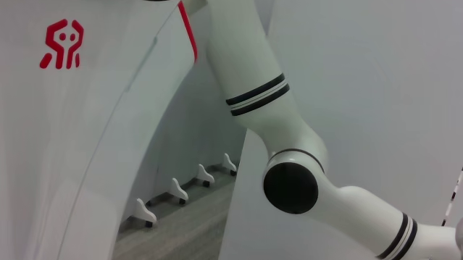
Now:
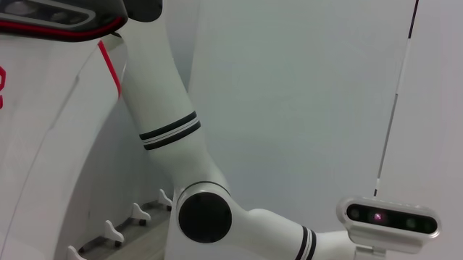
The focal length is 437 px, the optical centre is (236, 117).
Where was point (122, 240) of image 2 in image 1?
[186, 198]
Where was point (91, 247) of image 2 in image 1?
[157, 201]
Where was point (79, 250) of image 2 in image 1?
[146, 204]
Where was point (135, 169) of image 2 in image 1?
[202, 132]
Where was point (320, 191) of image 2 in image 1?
[395, 176]
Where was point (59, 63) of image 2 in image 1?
[137, 22]
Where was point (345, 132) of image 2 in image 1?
[431, 115]
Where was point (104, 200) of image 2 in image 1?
[172, 158]
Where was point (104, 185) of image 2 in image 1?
[173, 145]
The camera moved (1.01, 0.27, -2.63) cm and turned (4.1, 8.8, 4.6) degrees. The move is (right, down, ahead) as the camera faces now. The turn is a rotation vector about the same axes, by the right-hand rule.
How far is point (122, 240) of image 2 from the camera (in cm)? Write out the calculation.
Same point in image 1: (186, 198)
Lens distortion: small
Corrected for the turn = (186, 198) rotated by (-4.1, -8.8, -4.6) degrees = (123, 240)
Disparity in x = 123 − 122 = 1 px, too small to triangulate
Depth ≈ 275.2 cm
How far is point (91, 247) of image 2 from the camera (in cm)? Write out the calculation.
Same point in image 1: (157, 201)
Lens distortion: small
Corrected for the turn = (157, 201) rotated by (-4.1, -8.8, -4.6) degrees = (92, 247)
Disparity in x = 92 − 91 = 1 px, too small to triangulate
Depth ≈ 262.9 cm
